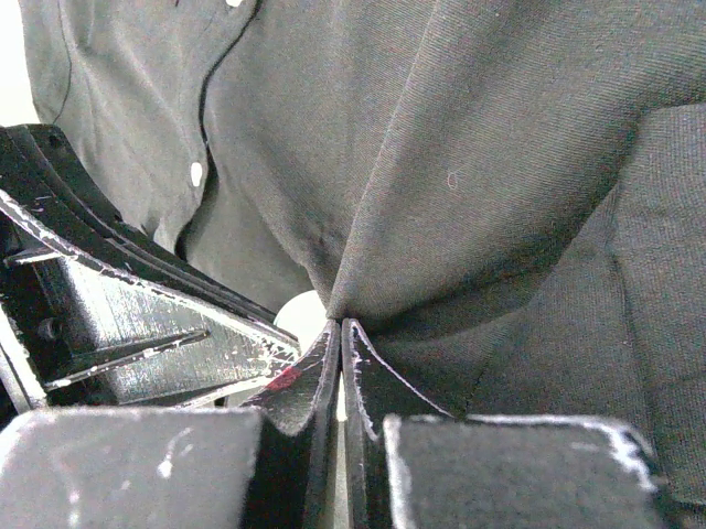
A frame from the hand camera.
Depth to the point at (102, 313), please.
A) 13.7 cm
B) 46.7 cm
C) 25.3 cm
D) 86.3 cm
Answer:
A) 13.7 cm
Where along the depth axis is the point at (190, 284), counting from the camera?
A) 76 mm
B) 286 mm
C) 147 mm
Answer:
C) 147 mm
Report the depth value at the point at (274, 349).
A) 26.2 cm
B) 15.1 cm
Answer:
B) 15.1 cm
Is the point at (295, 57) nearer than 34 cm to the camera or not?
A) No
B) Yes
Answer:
B) Yes
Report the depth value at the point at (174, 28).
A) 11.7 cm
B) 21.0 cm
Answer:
B) 21.0 cm
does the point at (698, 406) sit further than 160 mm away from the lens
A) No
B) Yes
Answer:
A) No
